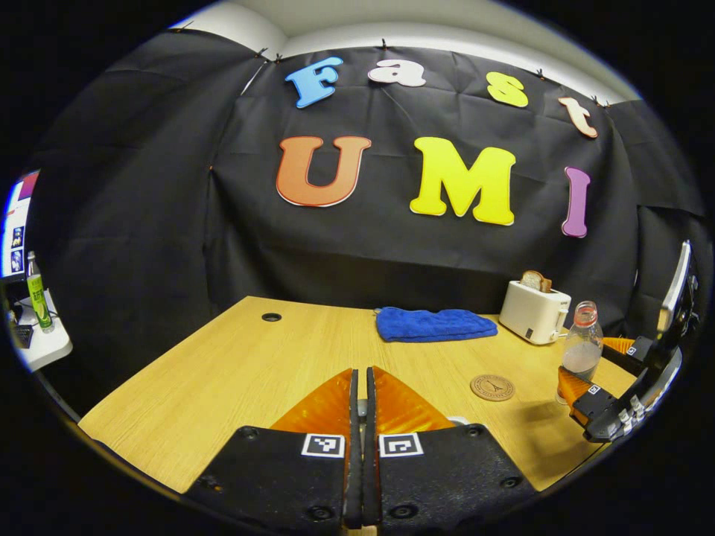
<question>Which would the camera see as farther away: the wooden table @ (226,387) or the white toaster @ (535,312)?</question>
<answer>The white toaster</answer>
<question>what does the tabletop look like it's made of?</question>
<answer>Light wood or wood laminate</answer>
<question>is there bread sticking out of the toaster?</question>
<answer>Yes, there's bread poking out of the top.</answer>
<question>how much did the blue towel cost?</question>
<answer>Can't tell the towel's price from a photo.</answer>
